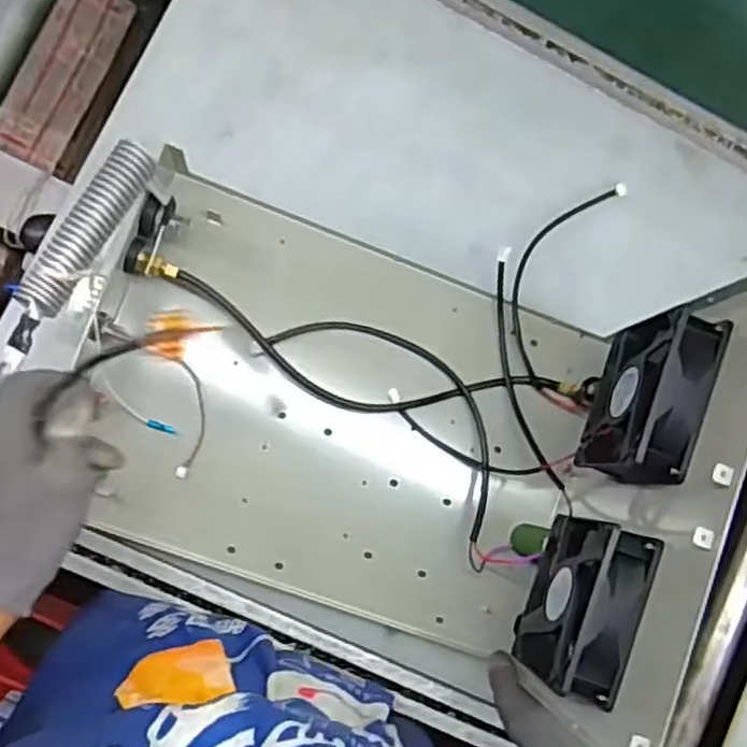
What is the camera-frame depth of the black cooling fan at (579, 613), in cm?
57.7
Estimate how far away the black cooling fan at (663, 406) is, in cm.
59.2
